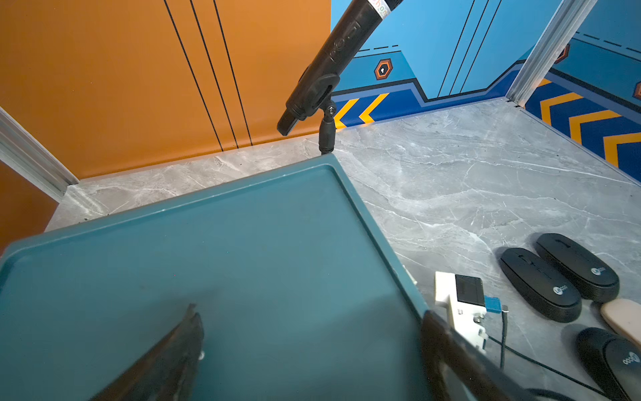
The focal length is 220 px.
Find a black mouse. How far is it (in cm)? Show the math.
Position in the image: (548, 291)
Endpoints: (527, 301), (554, 268)
Span in pixels = √((554 − 527)² + (301 − 268)²) = 43 px
Real span ≈ 5.8 cm
Distance from the camera = focal length × real span / span in pixels = 220 × 5.8 / 43 = 29.7 cm
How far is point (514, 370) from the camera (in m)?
0.27
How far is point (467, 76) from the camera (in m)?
0.61
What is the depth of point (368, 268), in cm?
11.7
